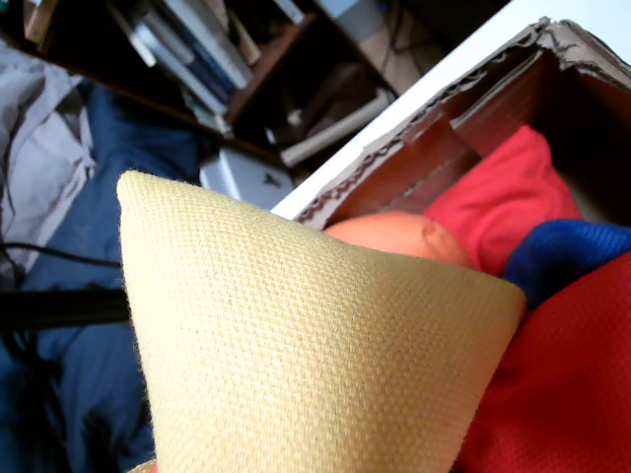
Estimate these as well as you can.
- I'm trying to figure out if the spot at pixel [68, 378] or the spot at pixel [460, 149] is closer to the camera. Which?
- The spot at pixel [460, 149].
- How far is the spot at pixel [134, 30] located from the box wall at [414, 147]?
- About 52.7 cm.
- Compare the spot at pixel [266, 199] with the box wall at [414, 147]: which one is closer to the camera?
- The box wall at [414, 147].
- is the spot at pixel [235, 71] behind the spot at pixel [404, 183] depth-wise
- Yes.
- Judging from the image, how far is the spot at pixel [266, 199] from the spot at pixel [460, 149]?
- About 62.4 cm.
